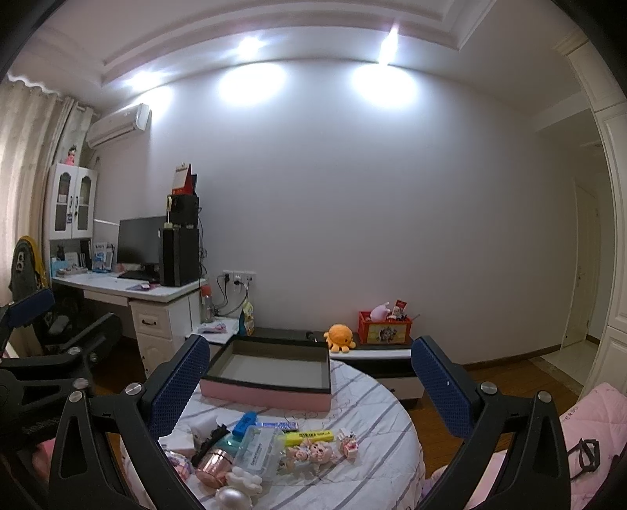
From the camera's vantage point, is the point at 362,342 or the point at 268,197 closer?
the point at 362,342

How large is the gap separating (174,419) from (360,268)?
158.0cm

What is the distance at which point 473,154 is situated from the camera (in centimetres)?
145.2

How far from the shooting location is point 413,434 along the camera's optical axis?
0.338 m

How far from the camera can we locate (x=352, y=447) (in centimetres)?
29.6

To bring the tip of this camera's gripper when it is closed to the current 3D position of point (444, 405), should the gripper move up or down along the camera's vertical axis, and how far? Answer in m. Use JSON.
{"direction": "down", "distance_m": 0.018}

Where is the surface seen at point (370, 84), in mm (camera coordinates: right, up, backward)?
(480, 1426, -1432)

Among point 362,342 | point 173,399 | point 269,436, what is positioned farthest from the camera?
point 362,342

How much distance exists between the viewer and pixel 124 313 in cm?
177.6

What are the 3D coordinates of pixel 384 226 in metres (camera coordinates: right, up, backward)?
(0.511, 0.285, -1.558)

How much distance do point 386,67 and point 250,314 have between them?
2.214 metres

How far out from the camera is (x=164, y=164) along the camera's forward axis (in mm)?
1575

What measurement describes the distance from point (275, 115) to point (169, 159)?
905 mm

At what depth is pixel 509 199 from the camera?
4.824 ft

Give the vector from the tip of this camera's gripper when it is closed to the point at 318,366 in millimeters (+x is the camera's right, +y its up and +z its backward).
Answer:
(26, -223, -482)

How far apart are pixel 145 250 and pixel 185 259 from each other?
1.401ft

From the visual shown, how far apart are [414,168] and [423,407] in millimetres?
1644

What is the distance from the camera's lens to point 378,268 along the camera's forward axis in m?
1.592

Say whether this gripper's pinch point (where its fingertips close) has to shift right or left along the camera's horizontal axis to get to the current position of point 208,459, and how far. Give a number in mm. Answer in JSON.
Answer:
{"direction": "left", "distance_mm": 142}

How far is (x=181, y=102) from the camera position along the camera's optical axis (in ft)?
4.942

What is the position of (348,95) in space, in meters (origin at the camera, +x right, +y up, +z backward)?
(0.302, 1.297, -1.455)

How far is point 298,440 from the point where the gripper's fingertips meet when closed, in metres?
0.320

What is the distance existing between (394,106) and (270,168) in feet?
3.493

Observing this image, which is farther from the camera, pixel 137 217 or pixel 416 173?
pixel 137 217

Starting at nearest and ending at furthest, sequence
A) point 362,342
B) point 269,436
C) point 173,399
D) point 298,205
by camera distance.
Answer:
point 173,399
point 269,436
point 362,342
point 298,205

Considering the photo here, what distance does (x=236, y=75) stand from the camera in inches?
57.59
